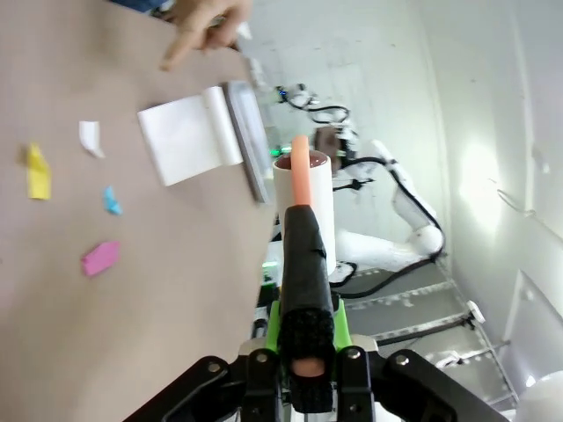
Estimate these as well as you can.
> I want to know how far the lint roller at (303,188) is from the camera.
The lint roller at (303,188) sits about 18.4 cm away.
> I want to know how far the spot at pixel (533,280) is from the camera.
The spot at pixel (533,280) sits about 204.9 cm away.
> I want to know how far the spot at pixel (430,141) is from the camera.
The spot at pixel (430,141) sits about 362.1 cm away.
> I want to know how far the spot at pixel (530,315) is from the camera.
The spot at pixel (530,315) sits about 209.3 cm away.
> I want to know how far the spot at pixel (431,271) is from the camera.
The spot at pixel (431,271) sits about 411.2 cm away.
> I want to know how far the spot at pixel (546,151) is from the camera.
The spot at pixel (546,151) sits about 169.4 cm away.
